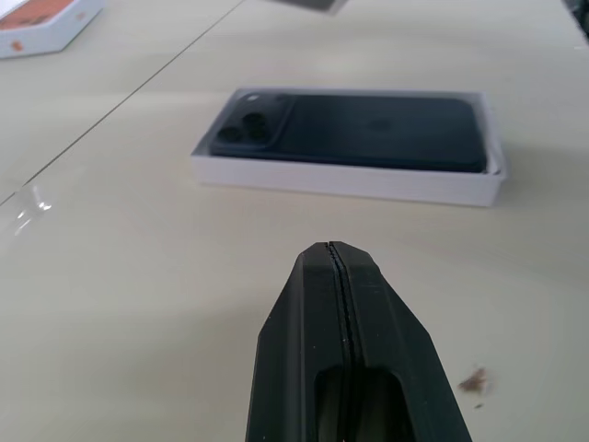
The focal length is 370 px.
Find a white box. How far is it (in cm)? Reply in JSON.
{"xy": [354, 181], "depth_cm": 19.8}
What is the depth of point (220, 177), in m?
0.220
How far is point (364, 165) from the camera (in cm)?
19.2
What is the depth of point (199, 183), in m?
0.233
